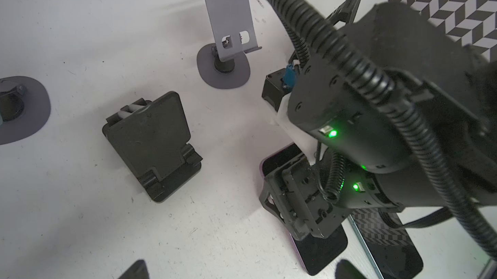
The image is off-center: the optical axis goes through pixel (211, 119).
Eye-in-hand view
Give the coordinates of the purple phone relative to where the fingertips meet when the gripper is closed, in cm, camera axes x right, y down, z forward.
[10.5, 7.8, 19.9]
